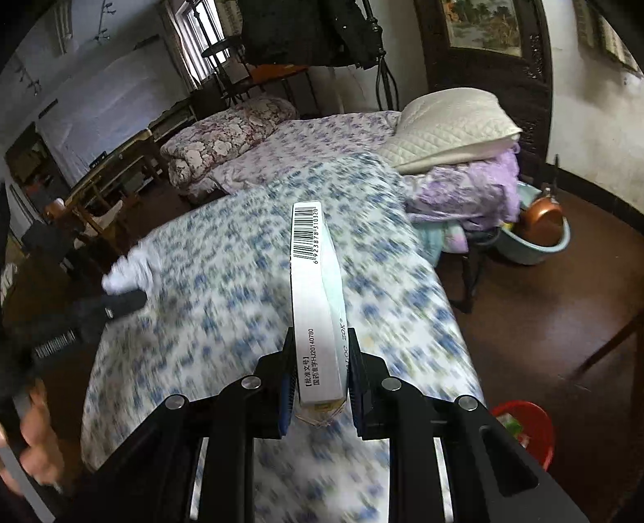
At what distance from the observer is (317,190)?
0.373m

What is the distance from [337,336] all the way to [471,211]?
0.468m

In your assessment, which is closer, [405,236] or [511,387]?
[405,236]

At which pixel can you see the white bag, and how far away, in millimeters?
[128,273], 152 millimeters

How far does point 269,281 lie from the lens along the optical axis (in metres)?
0.270

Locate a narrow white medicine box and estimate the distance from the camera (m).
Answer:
[314,288], 0.104 m

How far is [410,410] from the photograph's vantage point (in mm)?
62

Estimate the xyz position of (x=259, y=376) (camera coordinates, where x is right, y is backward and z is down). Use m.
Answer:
(-0.022, -0.081, 0.040)

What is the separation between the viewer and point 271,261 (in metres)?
0.292

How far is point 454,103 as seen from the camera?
0.553 metres

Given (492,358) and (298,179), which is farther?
(492,358)

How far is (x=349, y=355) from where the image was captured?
96 millimetres

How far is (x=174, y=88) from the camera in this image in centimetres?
230.9

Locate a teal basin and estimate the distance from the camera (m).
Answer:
(534,242), 0.624 m

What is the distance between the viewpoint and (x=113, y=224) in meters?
1.071

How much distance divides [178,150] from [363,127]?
95.6 cm

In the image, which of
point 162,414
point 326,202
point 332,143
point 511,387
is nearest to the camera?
point 162,414

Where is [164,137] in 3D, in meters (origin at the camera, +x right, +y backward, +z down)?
(-2.052, -2.566, -1.654)

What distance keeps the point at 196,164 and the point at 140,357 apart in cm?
113.5

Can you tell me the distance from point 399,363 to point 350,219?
18.1 cm

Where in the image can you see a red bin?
(527,427)
